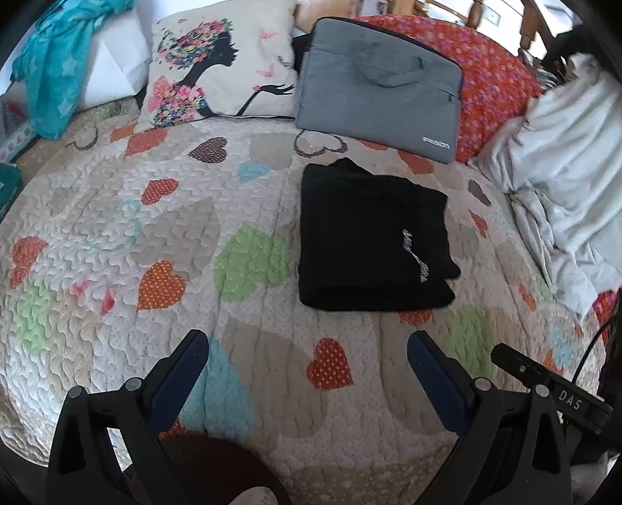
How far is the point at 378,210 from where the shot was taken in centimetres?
25.5

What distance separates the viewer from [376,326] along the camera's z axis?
0.728 ft

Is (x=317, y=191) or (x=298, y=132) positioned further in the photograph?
(x=298, y=132)

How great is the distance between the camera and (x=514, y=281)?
1.012 feet

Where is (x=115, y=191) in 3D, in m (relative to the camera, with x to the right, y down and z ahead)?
(-0.306, -0.100, 0.284)

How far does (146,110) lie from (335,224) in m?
0.493

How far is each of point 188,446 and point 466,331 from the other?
1.013 feet

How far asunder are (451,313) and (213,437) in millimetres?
279

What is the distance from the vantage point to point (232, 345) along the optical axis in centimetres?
19.4

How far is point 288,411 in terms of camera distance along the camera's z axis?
6.64 inches

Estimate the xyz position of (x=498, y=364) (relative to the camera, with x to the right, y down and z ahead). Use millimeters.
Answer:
(156, 90, 140)

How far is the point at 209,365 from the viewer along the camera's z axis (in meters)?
0.179

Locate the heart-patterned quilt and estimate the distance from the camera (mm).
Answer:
(112, 217), 254 mm

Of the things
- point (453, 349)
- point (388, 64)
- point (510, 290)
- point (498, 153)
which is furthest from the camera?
point (498, 153)

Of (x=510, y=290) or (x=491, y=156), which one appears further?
(x=491, y=156)

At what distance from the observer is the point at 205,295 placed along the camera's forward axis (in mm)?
217

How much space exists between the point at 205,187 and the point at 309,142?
0.215 metres

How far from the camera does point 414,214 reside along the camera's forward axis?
261mm
